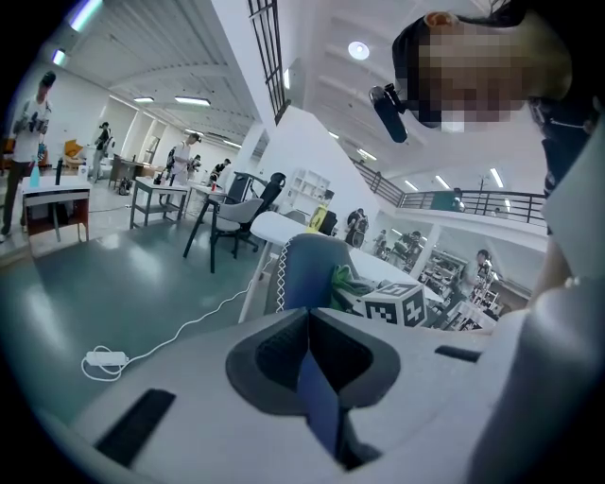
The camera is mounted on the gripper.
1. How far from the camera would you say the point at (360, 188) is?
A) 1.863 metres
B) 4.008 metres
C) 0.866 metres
B
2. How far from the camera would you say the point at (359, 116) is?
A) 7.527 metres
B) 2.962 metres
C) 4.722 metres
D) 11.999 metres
C
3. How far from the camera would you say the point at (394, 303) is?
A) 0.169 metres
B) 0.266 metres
A
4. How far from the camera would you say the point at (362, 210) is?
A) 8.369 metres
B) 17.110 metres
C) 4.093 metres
C
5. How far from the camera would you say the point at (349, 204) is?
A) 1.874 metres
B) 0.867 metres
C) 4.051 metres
C
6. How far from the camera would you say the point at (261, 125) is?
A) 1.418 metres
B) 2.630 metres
B
